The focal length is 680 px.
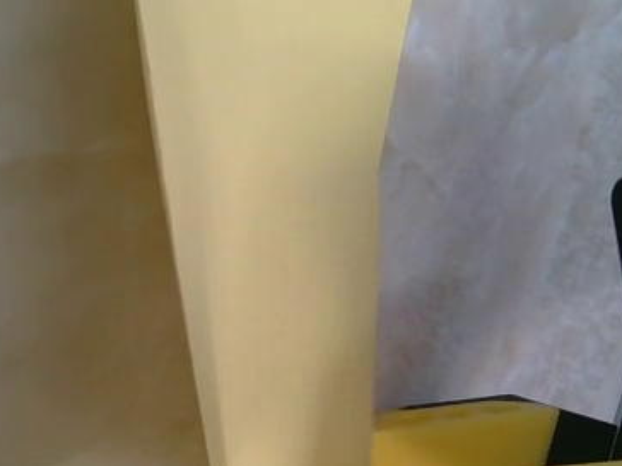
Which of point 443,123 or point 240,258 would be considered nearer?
point 240,258

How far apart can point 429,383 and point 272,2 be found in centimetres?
13.3

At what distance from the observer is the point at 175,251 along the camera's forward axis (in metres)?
0.108

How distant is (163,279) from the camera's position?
0.107m

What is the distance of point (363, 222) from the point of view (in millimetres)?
152

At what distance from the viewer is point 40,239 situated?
8.7 cm

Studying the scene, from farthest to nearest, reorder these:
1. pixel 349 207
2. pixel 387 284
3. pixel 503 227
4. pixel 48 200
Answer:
pixel 503 227 > pixel 387 284 > pixel 349 207 > pixel 48 200

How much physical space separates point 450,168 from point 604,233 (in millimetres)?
176

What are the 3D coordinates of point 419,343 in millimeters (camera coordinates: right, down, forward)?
(30, 32, 195)

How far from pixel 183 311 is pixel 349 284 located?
0.050m

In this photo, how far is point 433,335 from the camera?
7.92 inches

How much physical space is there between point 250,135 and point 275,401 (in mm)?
55

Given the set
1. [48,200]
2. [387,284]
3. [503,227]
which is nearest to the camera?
[48,200]

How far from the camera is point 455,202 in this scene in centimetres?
18.9

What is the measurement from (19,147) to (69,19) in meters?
0.017

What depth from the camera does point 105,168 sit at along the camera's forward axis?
9.3cm

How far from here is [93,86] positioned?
0.290 ft

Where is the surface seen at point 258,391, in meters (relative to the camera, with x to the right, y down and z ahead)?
(-0.010, 0.031, 0.130)

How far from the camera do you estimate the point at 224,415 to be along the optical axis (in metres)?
0.123

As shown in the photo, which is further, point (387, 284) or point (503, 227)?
point (503, 227)

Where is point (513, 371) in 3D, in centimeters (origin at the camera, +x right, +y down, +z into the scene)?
(7.9, 5.5, 27.4)

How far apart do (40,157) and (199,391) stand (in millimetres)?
53
